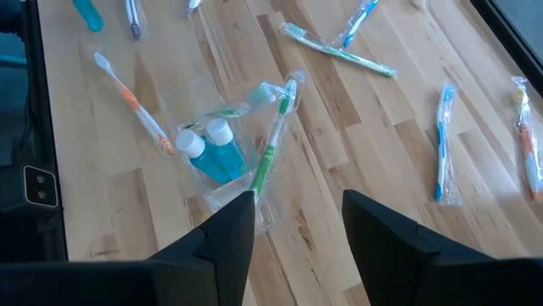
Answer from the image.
The distance between the camera and the point at (173, 114) comes out to 377 millimeters.
From the point at (504, 113) to the point at (484, 168) it is 112 millimeters.
The point at (271, 275) sits 321 millimeters from the camera.
